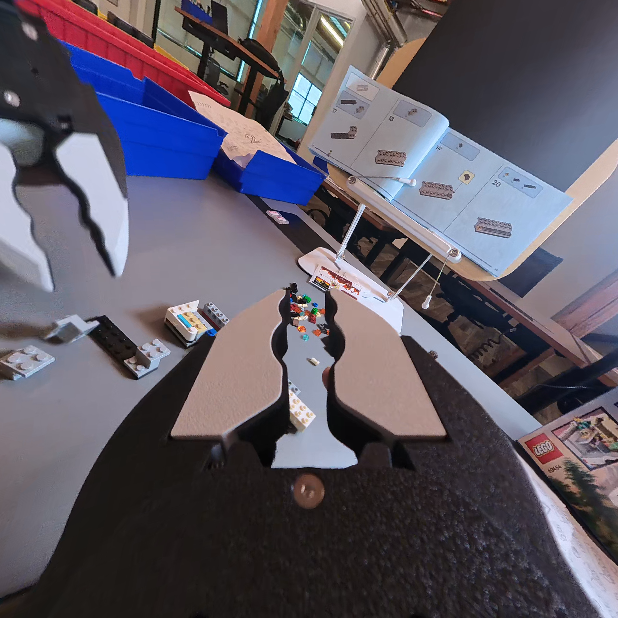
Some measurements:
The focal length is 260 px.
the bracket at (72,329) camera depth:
0.183 m
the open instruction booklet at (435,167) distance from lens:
0.380 m
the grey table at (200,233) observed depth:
0.382 m
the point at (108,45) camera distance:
0.524 m
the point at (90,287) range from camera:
0.226 m
